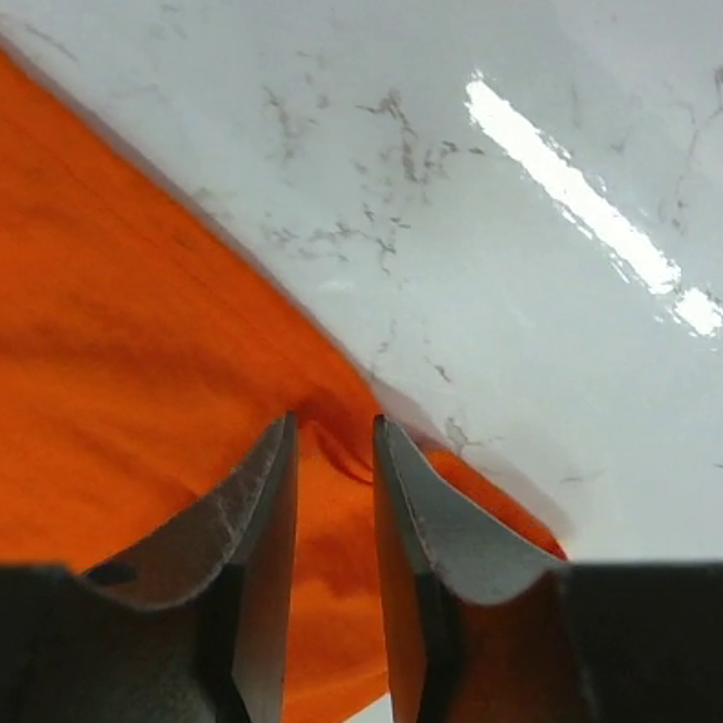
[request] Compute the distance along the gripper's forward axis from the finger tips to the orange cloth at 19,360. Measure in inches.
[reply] Still 2.1 in.
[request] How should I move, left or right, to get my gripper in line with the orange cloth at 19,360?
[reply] The orange cloth at 19,360? left.
